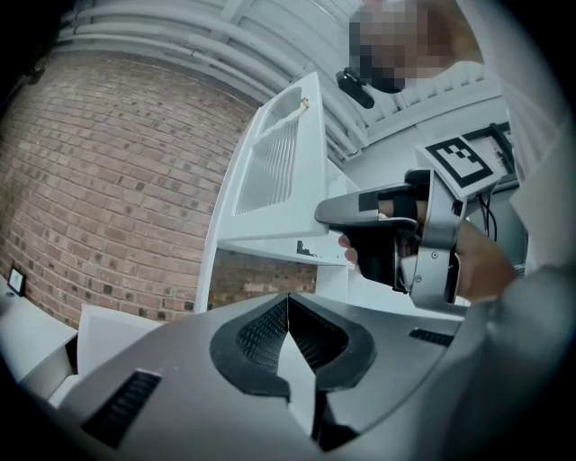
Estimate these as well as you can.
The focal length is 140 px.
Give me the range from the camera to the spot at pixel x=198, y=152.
60.8 centimetres
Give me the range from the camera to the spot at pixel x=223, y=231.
32.4 centimetres
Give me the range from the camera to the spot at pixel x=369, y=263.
14.3 centimetres
